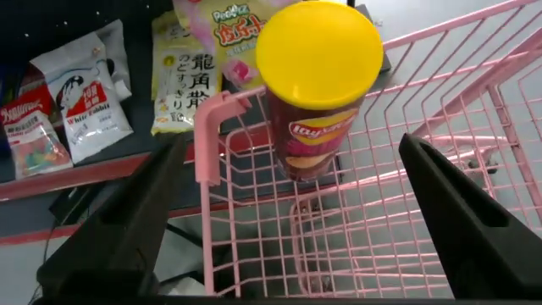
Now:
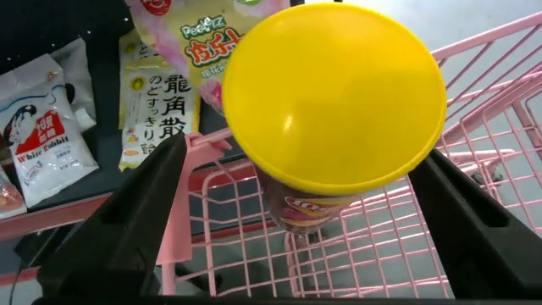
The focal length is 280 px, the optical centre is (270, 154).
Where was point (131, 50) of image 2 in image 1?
[163, 31]
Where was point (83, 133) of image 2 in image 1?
[121, 102]
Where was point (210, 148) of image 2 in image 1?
[237, 104]
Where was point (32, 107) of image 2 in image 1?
[80, 77]
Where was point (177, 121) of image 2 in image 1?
[202, 94]
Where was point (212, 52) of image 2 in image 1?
[237, 34]
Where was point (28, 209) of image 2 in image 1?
[74, 165]
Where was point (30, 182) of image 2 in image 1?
[77, 141]
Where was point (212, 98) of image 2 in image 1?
[233, 75]
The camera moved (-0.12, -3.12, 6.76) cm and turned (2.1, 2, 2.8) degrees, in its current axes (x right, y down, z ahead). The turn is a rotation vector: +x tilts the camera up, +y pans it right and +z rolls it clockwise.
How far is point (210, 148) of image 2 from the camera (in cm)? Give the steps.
Match in image 1: (237, 104)
Lens distortion: small
With the camera's turn undone = (237, 104) rotated by (-2.1, -2, -2.8) degrees = (225, 116)
Shift in y = 116 - 148 = -32 px
Pixels from centre = 116 - 154 = -38 px
Depth = (focal length * move down - pixels from centre * move ahead) / shift = (280 * (-3.12) - (-38) * 6.76) / (-32) = (-873.6 - (-256.88)) / (-32) = -616.72 / (-32) = 19.3 cm
